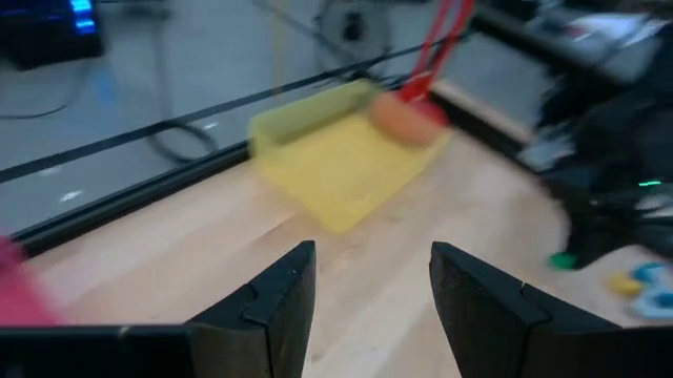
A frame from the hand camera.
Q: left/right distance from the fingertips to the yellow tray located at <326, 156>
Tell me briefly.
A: Best guess: 3.1 cm to the left.
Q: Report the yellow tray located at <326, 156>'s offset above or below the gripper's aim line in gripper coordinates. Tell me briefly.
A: You'd move 7.3 cm down.
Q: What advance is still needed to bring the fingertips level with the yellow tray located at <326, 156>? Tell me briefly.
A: 41.7 cm in the pointing direction.
